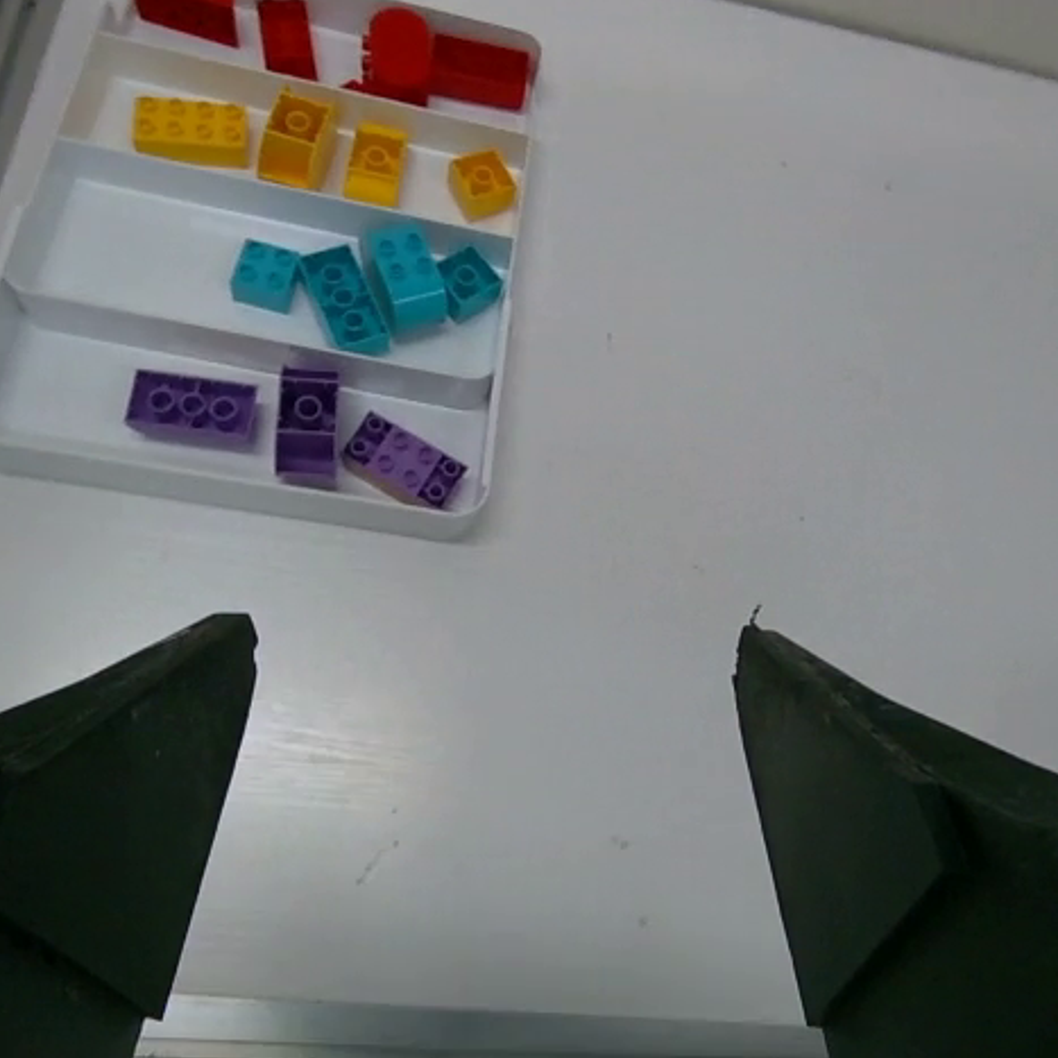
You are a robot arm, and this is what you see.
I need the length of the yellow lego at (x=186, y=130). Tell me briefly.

About 0.064 meters, I think.

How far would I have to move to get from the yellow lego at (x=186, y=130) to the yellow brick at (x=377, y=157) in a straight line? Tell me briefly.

0.111 meters

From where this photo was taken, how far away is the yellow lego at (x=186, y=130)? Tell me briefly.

About 0.520 meters.

